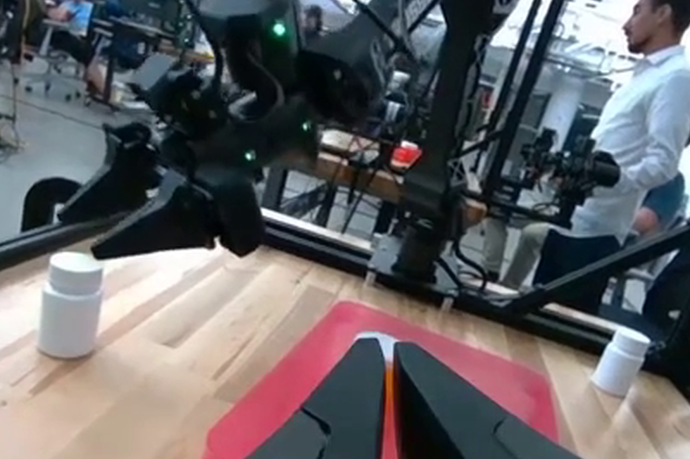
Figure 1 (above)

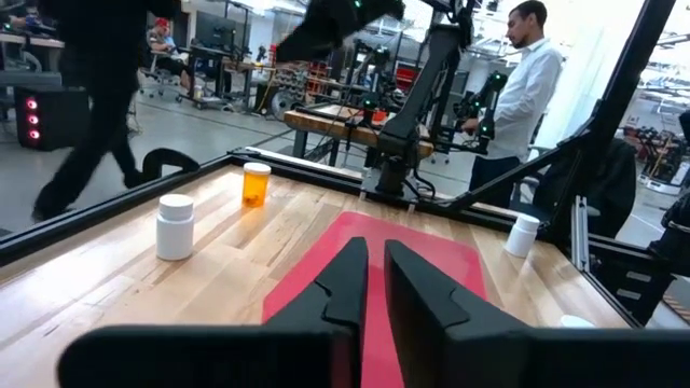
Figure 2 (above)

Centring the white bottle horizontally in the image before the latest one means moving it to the right.
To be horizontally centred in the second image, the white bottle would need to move right.
